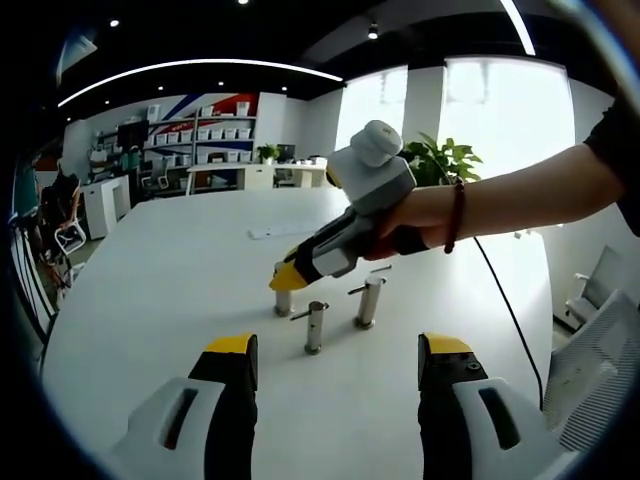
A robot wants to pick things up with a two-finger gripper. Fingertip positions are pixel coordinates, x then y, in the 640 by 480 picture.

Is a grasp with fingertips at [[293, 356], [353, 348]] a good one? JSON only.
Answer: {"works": false, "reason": "misses"}

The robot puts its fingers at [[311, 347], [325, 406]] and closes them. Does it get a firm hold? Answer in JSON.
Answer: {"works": false, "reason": "misses"}

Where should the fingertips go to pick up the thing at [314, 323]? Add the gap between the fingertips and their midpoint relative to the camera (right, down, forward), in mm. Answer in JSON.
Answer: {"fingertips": [[306, 319], [322, 340]], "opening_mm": 31, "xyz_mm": [-18, 82, 191]}

